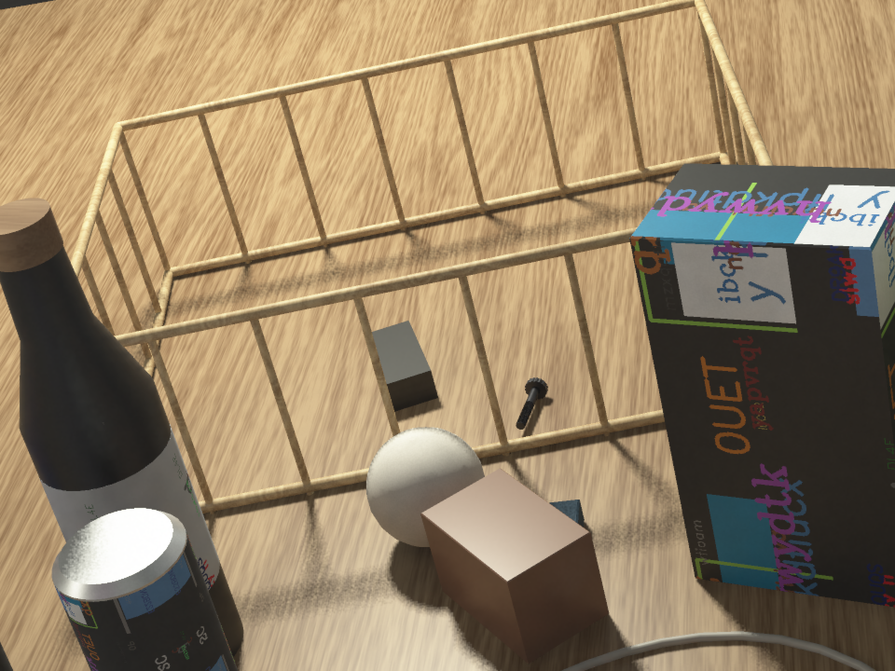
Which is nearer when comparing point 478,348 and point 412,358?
point 478,348

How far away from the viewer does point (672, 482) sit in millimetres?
870

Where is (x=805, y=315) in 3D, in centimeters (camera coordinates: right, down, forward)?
(13.8, -0.8, 70.0)

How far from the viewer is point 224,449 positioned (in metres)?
0.982

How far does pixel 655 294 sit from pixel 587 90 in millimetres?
566

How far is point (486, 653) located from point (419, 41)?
28.56 inches

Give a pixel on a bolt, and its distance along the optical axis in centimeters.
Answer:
[533,393], 94.7 centimeters

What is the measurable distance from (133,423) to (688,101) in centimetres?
58.1

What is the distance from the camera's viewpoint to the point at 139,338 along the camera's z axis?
0.877 m

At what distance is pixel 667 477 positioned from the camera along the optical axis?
0.874 meters

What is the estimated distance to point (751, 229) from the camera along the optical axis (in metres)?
0.701

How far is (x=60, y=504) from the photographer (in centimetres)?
77.5

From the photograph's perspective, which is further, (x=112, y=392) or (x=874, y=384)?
(x=112, y=392)

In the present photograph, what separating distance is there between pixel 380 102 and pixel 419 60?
0.800ft

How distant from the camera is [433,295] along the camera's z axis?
1074 mm

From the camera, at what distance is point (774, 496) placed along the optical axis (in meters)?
0.758

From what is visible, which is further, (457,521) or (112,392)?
(457,521)

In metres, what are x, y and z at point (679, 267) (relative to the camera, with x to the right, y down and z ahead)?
(0.091, -0.027, 0.715)
